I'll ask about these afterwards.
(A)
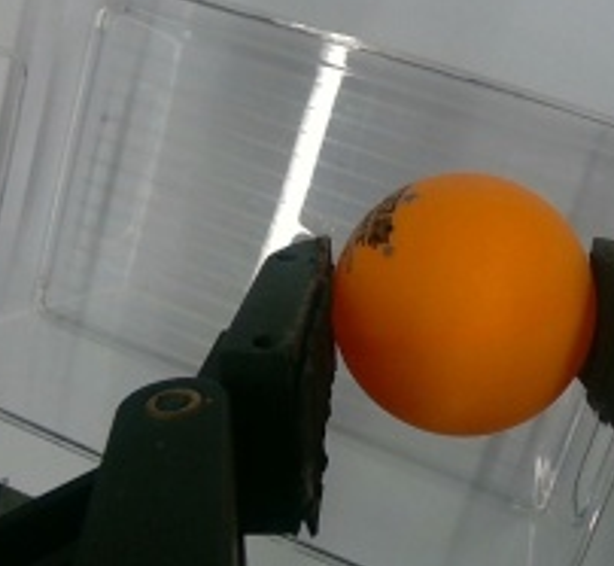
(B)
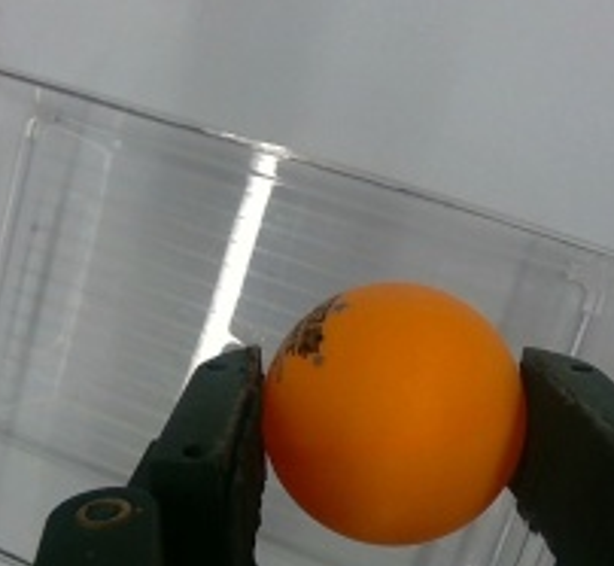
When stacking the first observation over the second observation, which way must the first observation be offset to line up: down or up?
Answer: Down.
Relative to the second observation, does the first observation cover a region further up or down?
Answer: Down.
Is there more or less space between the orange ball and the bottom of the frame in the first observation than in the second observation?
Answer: More.
